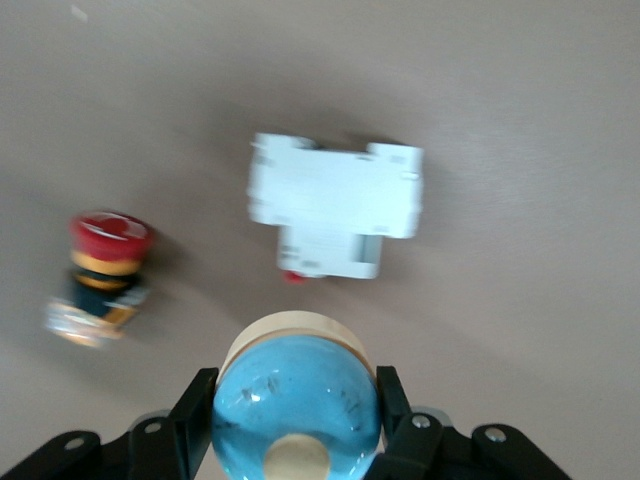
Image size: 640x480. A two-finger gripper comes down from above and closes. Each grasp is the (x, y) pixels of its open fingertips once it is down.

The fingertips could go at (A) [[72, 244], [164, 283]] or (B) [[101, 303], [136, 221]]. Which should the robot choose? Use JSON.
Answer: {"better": "A", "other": "finger_hits_object"}

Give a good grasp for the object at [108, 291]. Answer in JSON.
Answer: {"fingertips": [[74, 258], [161, 296]]}

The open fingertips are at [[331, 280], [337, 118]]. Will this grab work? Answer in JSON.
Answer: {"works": true}

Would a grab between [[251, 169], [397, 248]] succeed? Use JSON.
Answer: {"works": true}

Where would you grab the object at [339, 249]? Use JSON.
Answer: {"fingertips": [[254, 168], [404, 241]]}

